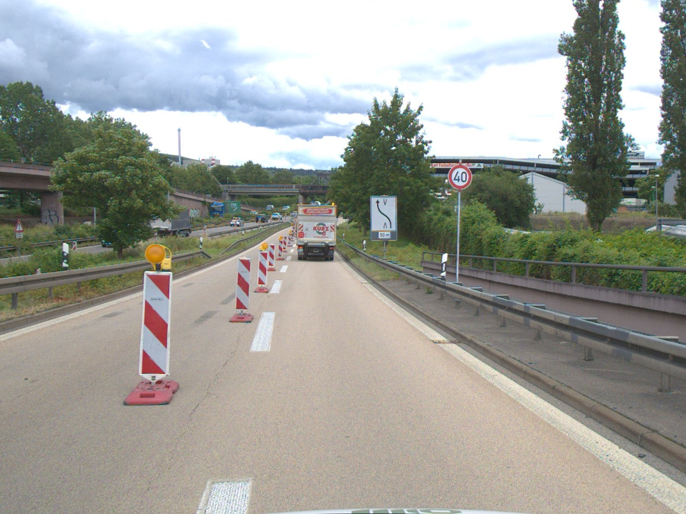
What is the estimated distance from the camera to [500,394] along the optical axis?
766 centimetres

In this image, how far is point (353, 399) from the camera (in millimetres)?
7327

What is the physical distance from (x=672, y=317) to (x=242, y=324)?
8241mm

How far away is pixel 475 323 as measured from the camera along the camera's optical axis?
539 inches

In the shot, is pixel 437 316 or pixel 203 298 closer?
pixel 437 316

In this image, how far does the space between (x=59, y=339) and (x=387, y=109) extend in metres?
48.2

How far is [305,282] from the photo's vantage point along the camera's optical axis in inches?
1098

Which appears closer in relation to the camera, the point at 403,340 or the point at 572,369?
the point at 572,369

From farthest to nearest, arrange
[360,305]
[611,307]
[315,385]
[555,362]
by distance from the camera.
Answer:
[360,305]
[611,307]
[555,362]
[315,385]

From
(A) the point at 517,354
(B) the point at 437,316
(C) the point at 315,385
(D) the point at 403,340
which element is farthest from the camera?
(B) the point at 437,316

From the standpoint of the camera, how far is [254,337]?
481 inches

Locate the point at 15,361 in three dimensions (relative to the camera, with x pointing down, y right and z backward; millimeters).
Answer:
(1355, -4450, -9606)

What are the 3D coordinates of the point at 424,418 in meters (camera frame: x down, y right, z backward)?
(1.47, 0.78, -6.57)

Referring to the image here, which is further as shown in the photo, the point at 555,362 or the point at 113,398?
the point at 555,362

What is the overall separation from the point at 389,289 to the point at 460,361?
1336 centimetres

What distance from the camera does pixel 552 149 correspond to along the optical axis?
65.2m

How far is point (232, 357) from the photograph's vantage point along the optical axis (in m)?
10.0

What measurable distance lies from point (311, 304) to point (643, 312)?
35.0ft

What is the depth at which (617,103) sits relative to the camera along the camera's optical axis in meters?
61.7

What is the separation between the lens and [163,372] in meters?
7.36

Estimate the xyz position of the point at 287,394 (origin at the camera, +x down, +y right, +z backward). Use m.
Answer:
(1.43, -0.60, -7.59)

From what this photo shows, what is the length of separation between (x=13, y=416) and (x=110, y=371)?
7.78 feet

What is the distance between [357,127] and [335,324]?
60882 millimetres
